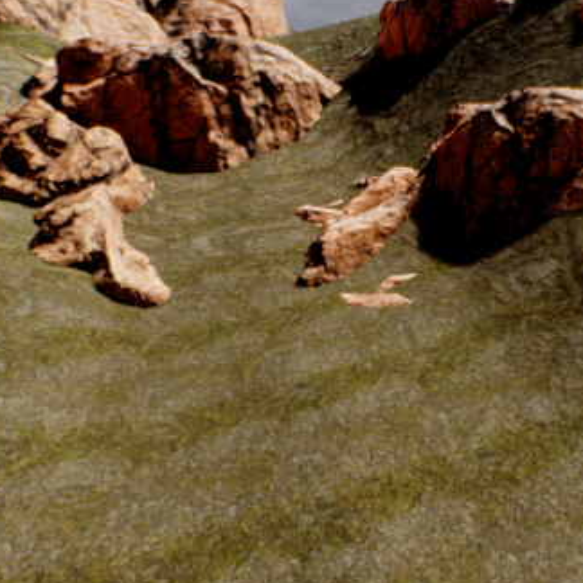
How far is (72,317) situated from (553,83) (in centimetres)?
1611

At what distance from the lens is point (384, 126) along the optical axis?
77.7 ft

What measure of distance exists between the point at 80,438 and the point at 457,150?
12701 millimetres

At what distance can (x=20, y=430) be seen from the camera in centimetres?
1320

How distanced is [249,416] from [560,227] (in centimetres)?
885

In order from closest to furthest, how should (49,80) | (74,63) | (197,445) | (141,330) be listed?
(197,445)
(141,330)
(74,63)
(49,80)

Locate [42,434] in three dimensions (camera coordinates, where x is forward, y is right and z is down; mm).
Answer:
(13102, -5026, 2921)

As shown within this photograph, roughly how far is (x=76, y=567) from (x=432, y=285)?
960 cm

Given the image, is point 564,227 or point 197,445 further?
point 564,227

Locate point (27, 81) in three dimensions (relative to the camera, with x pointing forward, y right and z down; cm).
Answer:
(3000, -1257, -1035)

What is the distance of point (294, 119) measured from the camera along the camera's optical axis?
26833mm

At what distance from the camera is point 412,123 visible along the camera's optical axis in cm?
2262

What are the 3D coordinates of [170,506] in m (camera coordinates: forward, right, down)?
(11.25, -2.11, 3.90)

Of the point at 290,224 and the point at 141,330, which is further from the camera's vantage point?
the point at 290,224

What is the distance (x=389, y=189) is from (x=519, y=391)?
32.7ft

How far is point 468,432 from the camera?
1073 cm

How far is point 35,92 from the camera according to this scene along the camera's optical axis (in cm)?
2953

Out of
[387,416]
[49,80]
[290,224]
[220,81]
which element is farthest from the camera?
[49,80]

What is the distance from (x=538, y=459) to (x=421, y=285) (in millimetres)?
6059

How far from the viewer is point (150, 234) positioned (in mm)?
20455

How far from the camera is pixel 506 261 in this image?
14113mm

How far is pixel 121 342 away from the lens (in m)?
15.5
